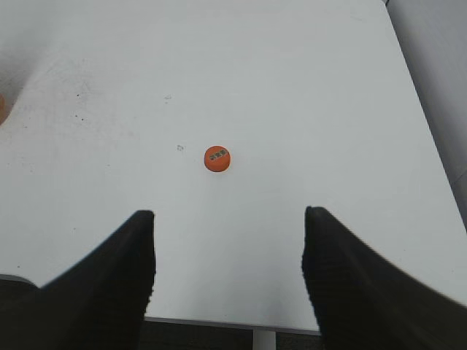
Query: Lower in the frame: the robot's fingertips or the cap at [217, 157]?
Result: The robot's fingertips.
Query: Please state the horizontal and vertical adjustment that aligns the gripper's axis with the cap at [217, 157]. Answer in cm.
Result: 1.1 centimetres to the left; 8.6 centimetres down.
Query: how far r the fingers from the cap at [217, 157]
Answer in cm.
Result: 27.6 centimetres.
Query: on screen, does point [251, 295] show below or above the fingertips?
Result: Below.
